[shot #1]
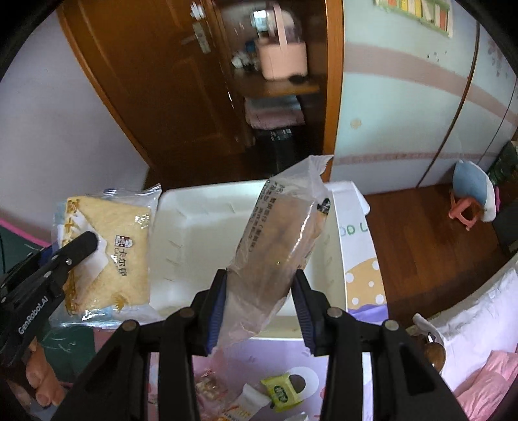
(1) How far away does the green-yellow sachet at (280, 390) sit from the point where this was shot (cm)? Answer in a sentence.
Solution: The estimated depth of the green-yellow sachet at (280, 390) from the camera is 23 centimetres.
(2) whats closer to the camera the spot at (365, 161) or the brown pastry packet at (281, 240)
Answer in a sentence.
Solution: In this photo, of the spot at (365, 161) and the brown pastry packet at (281, 240), the one closer to the camera is the brown pastry packet at (281, 240).
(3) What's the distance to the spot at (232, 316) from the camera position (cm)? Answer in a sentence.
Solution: Looking through the camera, the spot at (232, 316) is about 10 centimetres away.
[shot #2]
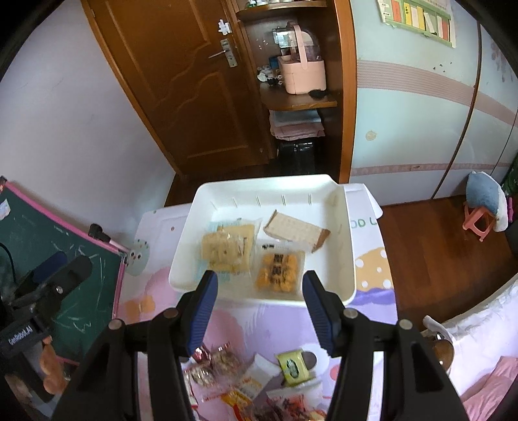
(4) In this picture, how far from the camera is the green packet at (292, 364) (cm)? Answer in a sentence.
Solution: Measured from the camera, the green packet at (292, 364) is 27 centimetres away.
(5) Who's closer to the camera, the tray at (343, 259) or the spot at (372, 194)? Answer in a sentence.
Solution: Comparing the tray at (343, 259) with the spot at (372, 194), the nearer to the camera is the tray at (343, 259).
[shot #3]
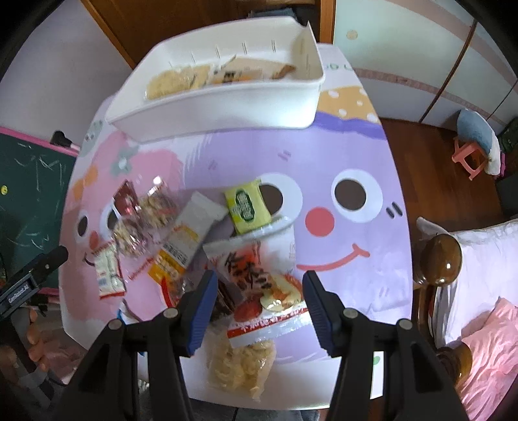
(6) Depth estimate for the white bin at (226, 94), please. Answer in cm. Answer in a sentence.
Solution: The white bin at (226, 94) sits 18 centimetres from the camera.
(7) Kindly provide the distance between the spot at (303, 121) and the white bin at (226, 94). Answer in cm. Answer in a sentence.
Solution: The straight-line distance between the spot at (303, 121) and the white bin at (226, 94) is 10 centimetres.
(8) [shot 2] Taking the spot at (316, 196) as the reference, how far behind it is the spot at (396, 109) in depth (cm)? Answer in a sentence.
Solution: Relative to the camera, the spot at (396, 109) is deeper than the spot at (316, 196) by 14 centimetres.
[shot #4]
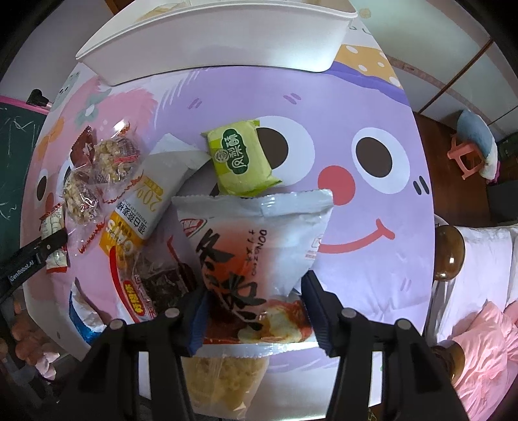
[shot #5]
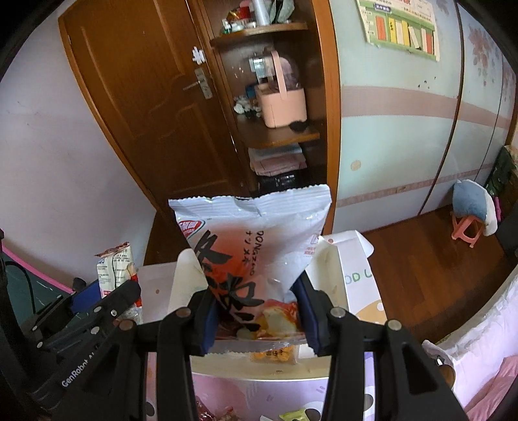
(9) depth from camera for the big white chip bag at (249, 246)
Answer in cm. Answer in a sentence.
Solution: The scene depth at the big white chip bag at (249, 246) is 9 centimetres.
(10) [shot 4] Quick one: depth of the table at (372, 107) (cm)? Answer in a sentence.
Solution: Measured from the camera, the table at (372, 107) is 16 centimetres away.
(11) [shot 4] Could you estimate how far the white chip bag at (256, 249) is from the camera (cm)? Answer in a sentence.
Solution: The depth of the white chip bag at (256, 249) is 9 centimetres.
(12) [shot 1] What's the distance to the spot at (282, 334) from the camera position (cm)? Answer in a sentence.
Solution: From where the picture was taken, the spot at (282, 334) is about 24 centimetres away.
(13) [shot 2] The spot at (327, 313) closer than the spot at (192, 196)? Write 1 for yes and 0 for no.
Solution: 1
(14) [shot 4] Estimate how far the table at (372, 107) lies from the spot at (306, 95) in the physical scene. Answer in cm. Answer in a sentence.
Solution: The spot at (306, 95) and the table at (372, 107) are 7 centimetres apart.
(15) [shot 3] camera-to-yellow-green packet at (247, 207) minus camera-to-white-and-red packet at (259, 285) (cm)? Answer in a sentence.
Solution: Behind the white-and-red packet at (259, 285), at a greater camera distance, sits the yellow-green packet at (247, 207), by 6 centimetres.
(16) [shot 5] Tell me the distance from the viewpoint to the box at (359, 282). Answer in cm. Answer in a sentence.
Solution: The z-distance from the camera to the box at (359, 282) is 36 centimetres.
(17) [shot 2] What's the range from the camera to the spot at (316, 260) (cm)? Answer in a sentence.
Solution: From where the picture was taken, the spot at (316, 260) is about 37 centimetres away.
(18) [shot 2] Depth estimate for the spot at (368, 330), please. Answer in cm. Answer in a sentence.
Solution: Measured from the camera, the spot at (368, 330) is 6 centimetres away.
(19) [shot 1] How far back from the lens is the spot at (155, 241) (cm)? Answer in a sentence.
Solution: The spot at (155, 241) has a depth from the camera of 32 centimetres.
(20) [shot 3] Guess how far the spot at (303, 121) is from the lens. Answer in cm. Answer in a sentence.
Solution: The depth of the spot at (303, 121) is 22 centimetres.
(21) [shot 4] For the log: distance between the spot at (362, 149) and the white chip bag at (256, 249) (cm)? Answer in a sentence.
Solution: The vector from the spot at (362, 149) to the white chip bag at (256, 249) has a length of 13 centimetres.
